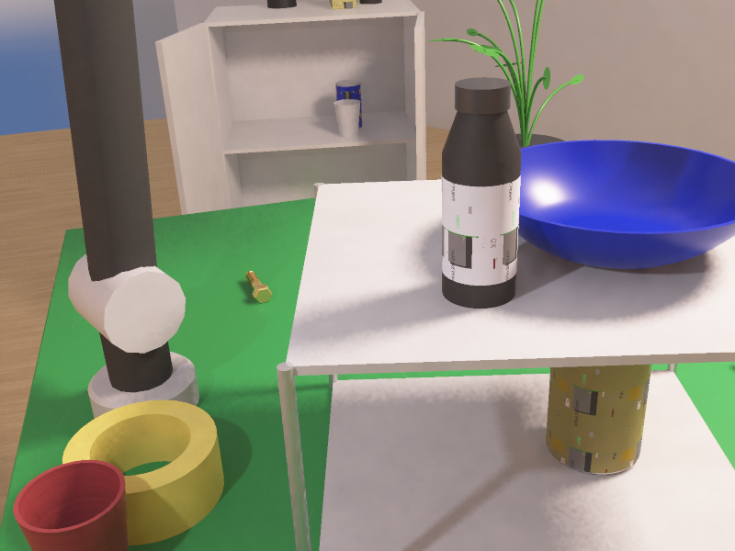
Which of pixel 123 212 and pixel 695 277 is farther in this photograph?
pixel 123 212

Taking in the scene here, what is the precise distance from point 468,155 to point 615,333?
0.125 meters

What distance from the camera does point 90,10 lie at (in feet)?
1.883

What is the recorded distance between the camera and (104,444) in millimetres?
633

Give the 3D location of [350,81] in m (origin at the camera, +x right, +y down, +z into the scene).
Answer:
(-0.045, -0.512, 2.107)

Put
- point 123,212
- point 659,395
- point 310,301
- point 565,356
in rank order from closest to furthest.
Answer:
point 565,356 < point 310,301 < point 123,212 < point 659,395

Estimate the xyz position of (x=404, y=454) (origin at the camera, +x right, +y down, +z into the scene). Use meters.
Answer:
(0.031, 0.146, 0.655)

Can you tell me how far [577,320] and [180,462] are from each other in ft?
1.033

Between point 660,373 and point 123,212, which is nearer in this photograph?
point 123,212

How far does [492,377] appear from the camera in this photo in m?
0.750

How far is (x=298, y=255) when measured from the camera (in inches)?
40.80

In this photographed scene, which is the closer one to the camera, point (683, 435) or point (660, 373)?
point (683, 435)

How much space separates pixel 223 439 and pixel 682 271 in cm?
40.2

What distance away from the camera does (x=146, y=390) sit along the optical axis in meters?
0.703

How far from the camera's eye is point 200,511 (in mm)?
601

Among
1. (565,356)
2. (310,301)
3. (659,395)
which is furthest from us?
(659,395)

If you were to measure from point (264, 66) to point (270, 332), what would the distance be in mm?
1506

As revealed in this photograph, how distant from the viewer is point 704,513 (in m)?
0.579

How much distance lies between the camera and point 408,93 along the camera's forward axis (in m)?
2.187

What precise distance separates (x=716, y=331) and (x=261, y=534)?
1.142 ft

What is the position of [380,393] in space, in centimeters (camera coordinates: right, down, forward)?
(1.2, 10.9, 73.5)

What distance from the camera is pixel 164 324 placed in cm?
67.9

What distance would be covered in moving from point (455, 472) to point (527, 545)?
90 millimetres
